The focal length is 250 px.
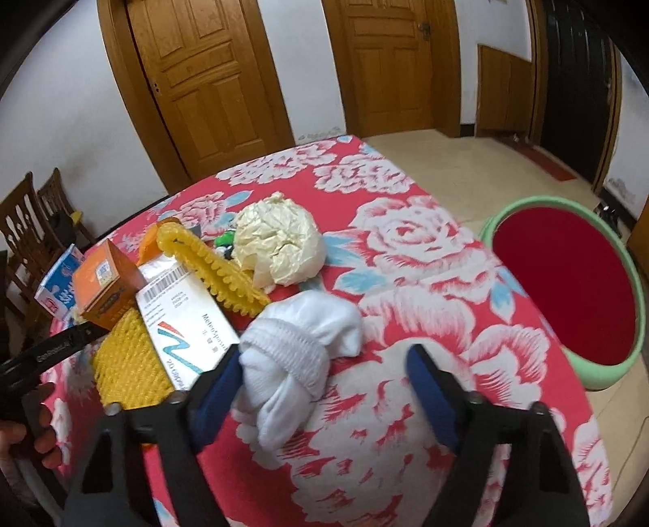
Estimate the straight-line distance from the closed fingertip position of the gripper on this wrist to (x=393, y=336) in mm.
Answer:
39

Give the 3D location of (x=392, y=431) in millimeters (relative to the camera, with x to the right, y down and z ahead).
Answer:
(33, 73, 103)

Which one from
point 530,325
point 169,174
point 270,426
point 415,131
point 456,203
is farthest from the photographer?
point 415,131

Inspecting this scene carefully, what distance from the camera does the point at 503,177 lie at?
1165 millimetres

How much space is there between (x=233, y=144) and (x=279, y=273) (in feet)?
6.14

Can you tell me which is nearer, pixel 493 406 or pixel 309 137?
pixel 493 406

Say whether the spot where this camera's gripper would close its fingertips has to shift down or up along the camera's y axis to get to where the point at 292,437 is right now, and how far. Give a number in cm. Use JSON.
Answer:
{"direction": "down", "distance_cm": 4.3}

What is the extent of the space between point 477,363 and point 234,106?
1908 mm

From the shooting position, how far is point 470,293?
14.1cm

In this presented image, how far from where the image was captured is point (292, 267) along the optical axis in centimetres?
14.8

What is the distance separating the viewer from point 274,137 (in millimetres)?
1569

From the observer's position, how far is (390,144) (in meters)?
1.59

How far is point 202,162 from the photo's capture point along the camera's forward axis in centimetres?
162.3

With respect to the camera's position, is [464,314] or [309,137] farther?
[309,137]

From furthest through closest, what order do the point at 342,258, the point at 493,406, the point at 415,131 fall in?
the point at 415,131 > the point at 342,258 > the point at 493,406

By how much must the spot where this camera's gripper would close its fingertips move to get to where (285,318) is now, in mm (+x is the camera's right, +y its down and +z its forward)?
(-19, -20, -21)

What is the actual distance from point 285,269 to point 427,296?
90 millimetres

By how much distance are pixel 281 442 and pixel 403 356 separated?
0.08 metres

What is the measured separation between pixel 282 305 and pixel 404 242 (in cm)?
11.0

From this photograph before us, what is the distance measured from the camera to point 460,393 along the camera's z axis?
72 millimetres

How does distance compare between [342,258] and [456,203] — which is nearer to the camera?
[342,258]

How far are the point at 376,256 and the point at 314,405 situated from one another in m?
0.11

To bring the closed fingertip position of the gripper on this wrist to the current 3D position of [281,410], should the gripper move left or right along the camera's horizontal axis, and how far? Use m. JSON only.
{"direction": "left", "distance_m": 0.020}

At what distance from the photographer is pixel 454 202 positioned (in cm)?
107.1

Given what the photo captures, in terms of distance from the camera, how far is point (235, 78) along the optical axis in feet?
3.85

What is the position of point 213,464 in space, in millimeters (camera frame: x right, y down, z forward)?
(-63, 103, 102)

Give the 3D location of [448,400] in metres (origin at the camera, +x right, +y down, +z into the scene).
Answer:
(0.041, 0.040, 0.070)
